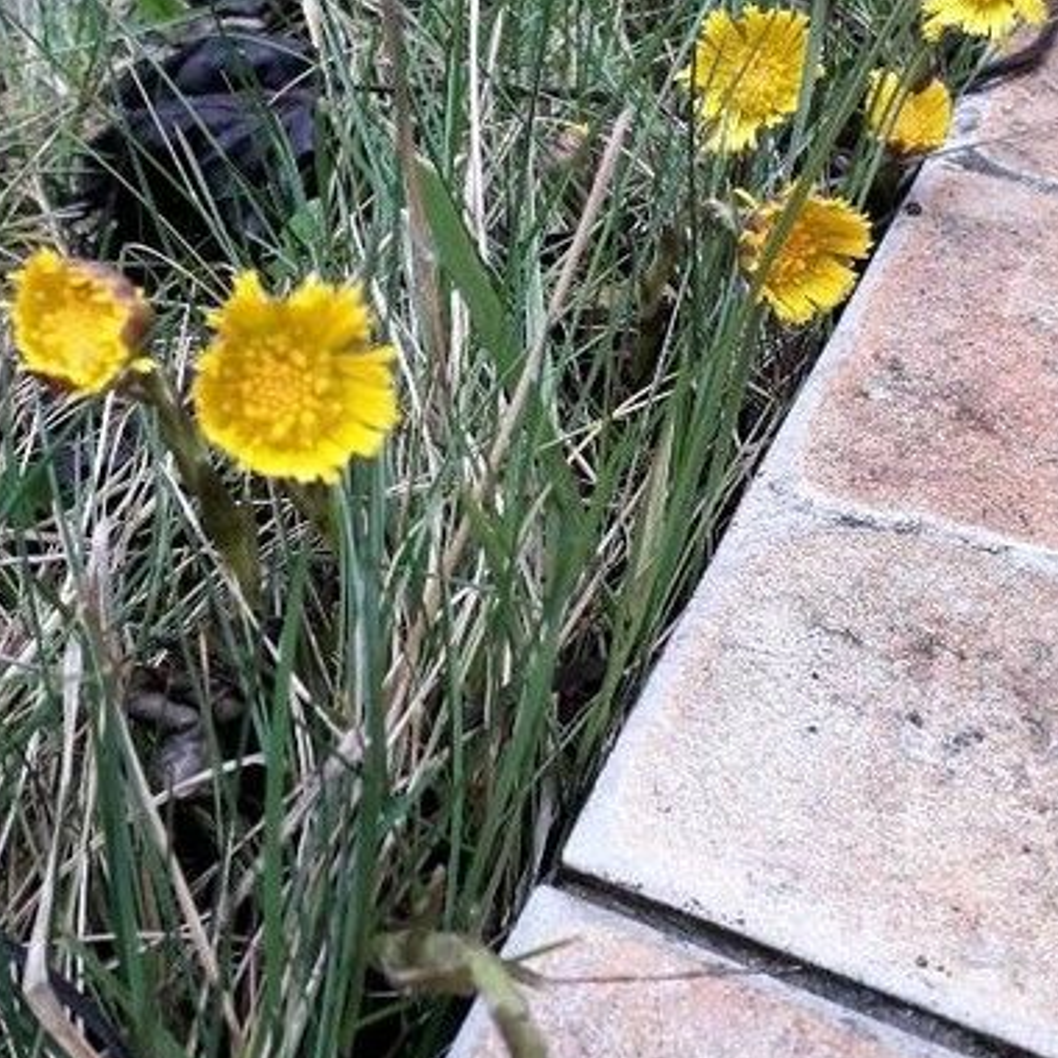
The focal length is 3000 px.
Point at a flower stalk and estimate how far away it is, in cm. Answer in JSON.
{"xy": [201, 480], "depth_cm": 47.5}
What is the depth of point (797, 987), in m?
0.487
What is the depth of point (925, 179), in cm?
69.5
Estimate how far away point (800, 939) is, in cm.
49.1
